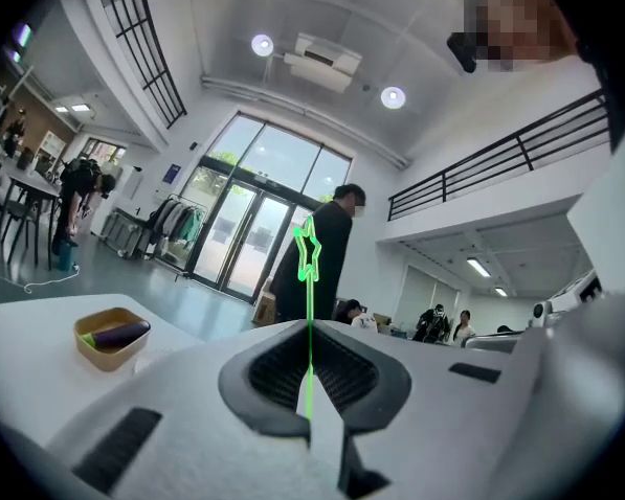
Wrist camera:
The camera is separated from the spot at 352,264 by 3670 mm.
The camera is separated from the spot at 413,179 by 3515 mm.
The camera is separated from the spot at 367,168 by 4023 mm.
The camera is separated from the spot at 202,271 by 3018 mm.
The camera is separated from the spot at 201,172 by 3065 mm.
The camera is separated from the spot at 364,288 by 3707 mm.
